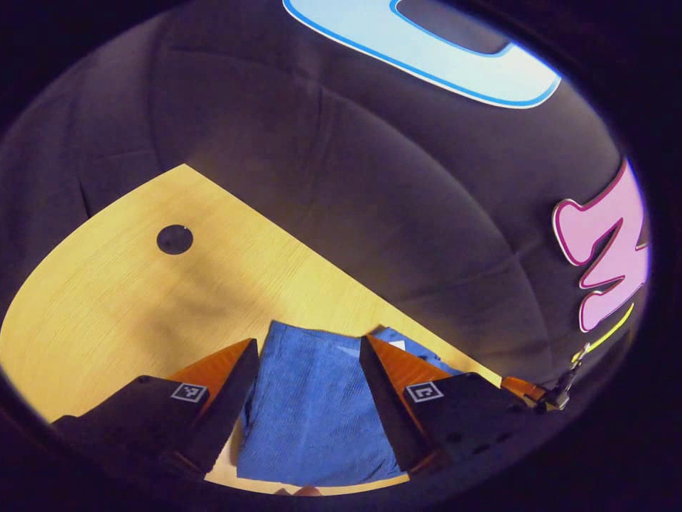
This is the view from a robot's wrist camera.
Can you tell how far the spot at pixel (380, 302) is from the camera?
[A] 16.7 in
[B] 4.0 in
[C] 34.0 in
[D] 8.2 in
A

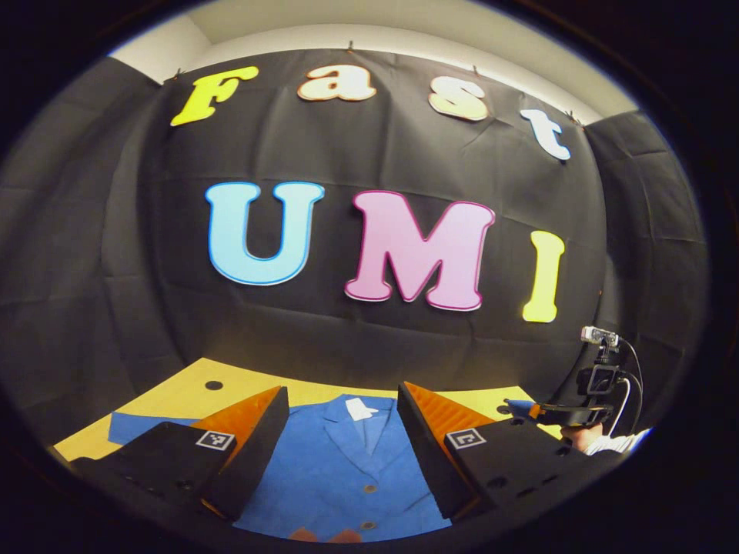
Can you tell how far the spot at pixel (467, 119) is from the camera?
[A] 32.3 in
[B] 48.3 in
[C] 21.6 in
C

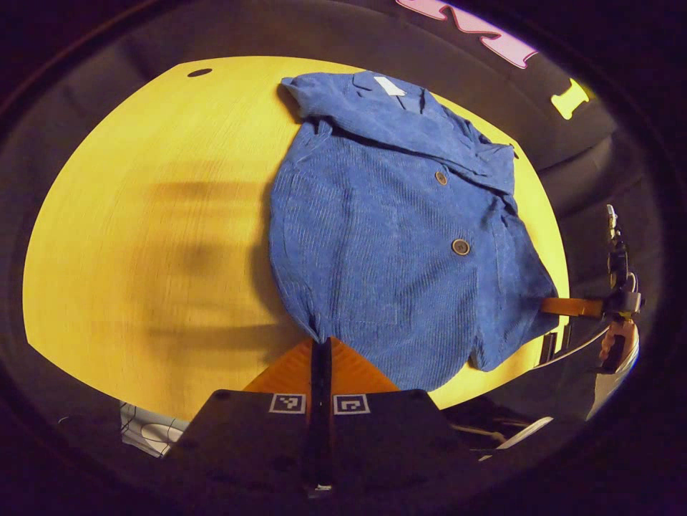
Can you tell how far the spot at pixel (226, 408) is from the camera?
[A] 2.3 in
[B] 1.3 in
A

